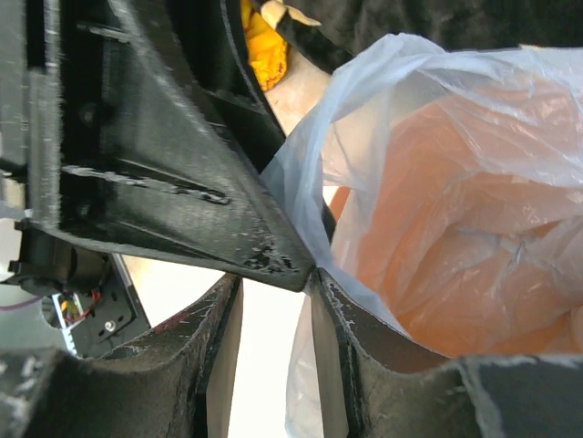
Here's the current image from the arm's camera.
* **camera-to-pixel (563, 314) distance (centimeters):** 28.1
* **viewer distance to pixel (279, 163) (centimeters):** 14.0
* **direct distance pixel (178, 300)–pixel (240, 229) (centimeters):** 44.1
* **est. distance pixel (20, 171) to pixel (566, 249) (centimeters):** 31.1
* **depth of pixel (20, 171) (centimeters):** 11.6
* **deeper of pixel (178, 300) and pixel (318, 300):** pixel (178, 300)
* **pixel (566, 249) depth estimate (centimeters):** 26.8
